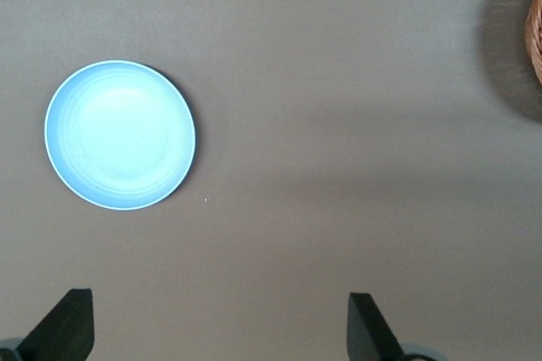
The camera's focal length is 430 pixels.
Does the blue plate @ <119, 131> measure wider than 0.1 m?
Yes
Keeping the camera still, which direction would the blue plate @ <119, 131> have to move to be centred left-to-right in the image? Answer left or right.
right
